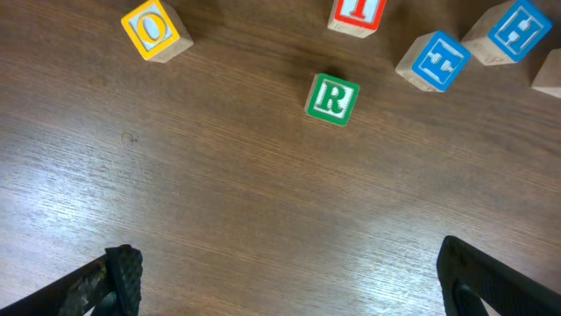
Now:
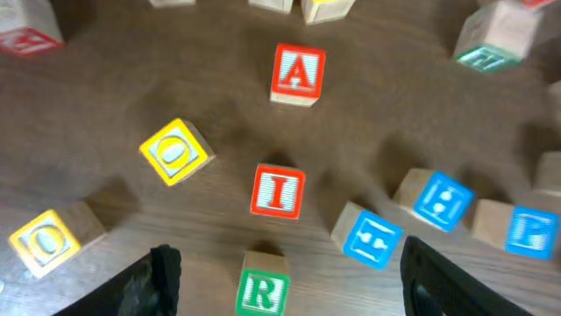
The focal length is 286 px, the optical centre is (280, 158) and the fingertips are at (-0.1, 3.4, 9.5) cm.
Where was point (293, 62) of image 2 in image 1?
out of view
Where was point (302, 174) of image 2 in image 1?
out of view
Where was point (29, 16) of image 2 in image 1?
out of view
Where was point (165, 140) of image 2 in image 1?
out of view
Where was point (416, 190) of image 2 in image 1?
[494, 19]
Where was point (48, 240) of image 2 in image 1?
[153, 26]
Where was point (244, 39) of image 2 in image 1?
out of view
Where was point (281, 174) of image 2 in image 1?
out of view
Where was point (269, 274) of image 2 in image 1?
[342, 81]
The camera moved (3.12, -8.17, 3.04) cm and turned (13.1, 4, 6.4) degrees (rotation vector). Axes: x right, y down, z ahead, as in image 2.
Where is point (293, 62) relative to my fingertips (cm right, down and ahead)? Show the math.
In image 1: out of view, so can't triangulate
Depth: about 17.2 cm
Right of the camera = (x - centre x) * depth / focal length = (293 - 280) * 17.2 / 286 = 0.8 cm
Down from the camera = (y - centre y) * depth / focal length = (62 - 158) * 17.2 / 286 = -5.8 cm
From the fingertips = (right, down, depth) - fingertips = (0.8, -5.8, 17.2) - (-0.1, 3.4, 9.5) = (0.9, -9.2, 7.7) cm
Between the fingers? no
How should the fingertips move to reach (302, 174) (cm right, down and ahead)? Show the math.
In image 1: out of view, so can't triangulate
Depth: about 17.4 cm
Right of the camera = (x - centre x) * depth / focal length = (302 - 280) * 17.4 / 286 = 1.3 cm
Down from the camera = (y - centre y) * depth / focal length = (174 - 158) * 17.4 / 286 = 1.0 cm
From the fingertips = (right, down, depth) - fingertips = (1.3, 1.0, 17.4) - (-0.1, 3.4, 9.5) = (1.4, -2.4, 7.9) cm
Between the fingers? no
